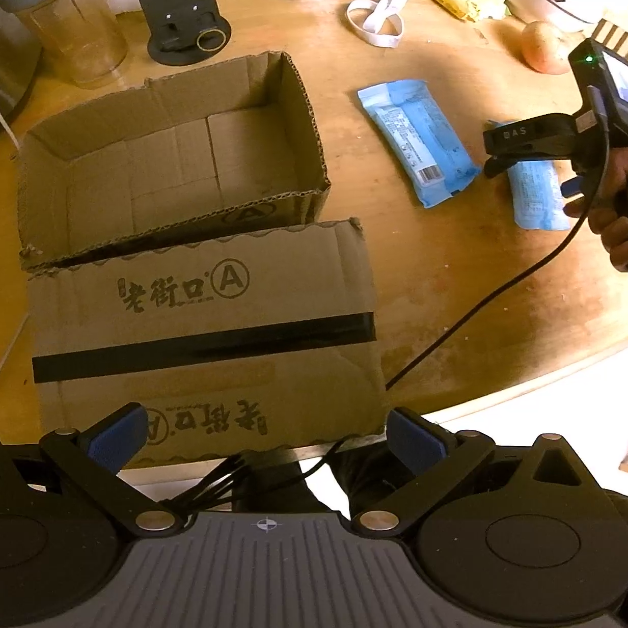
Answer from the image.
Can you estimate how wide the cardboard box at pixel (244, 342) actually is, in m?
0.126 meters
distance from camera to the cardboard box at pixel (244, 342), in m?
0.216 meters
